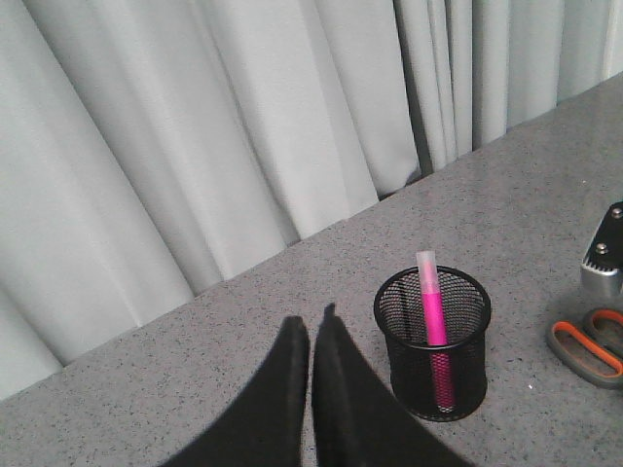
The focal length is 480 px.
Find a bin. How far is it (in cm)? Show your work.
Position in the image: (467, 375)
Endpoints: (418, 253), (459, 418)
Apparent span = sqrt((459 - 418)^2 + (418 - 253)^2) = 170 px
Real span ≈ 13.7 cm
Distance = focal length * real span / apparent span = 480 * 13.7 / 170 = 38.7 cm
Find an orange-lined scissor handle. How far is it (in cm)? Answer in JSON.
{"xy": [569, 342], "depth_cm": 42.9}
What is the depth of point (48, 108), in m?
0.414
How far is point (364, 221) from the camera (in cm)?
64.3
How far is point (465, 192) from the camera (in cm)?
65.0
